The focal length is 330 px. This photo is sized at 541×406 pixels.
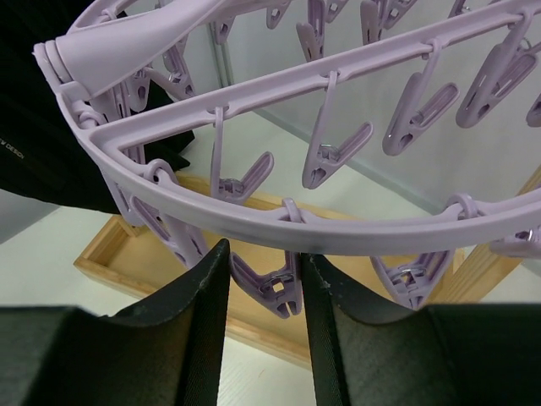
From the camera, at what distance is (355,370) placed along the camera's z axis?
0.198ft

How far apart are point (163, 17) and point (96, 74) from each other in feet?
0.149

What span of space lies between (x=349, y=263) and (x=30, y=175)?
0.452m

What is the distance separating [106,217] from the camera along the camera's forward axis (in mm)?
649

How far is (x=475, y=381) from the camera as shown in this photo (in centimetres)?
3.1

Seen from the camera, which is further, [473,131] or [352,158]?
[352,158]

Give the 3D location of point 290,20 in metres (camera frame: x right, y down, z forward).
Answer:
(0.040, -0.345, 0.619)

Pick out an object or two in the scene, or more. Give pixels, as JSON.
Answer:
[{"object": "ring", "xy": [355, 241]}]

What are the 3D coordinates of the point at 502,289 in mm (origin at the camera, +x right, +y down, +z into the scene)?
(360, 133, 504)

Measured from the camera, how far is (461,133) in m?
0.508

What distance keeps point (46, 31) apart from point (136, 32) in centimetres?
28.9

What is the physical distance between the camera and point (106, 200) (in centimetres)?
42.9

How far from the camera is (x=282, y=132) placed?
0.773 metres

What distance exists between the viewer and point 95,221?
646 mm

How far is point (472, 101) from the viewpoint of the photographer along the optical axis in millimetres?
232

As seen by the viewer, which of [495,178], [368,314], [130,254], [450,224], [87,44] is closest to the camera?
[368,314]

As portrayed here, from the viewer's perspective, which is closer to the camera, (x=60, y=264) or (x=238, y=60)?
(x=60, y=264)

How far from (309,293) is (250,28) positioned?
723 mm
